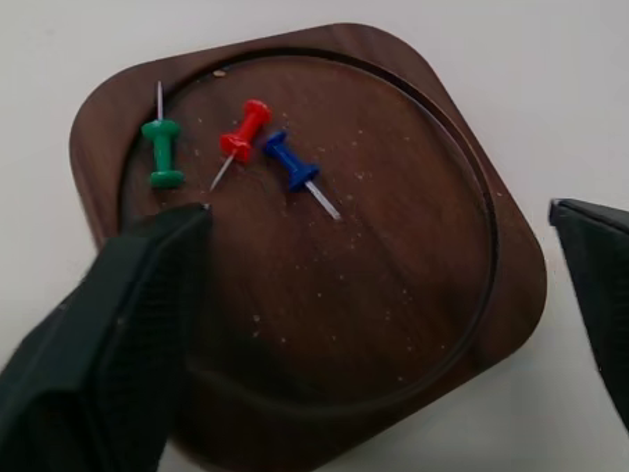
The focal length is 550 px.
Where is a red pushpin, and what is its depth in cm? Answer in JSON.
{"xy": [236, 143], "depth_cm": 12.2}
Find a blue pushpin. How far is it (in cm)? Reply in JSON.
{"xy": [300, 171], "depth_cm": 12.6}
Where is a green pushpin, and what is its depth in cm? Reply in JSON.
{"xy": [161, 129], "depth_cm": 11.9}
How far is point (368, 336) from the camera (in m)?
0.116
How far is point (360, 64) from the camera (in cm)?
14.9
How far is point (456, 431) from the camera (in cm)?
11.9
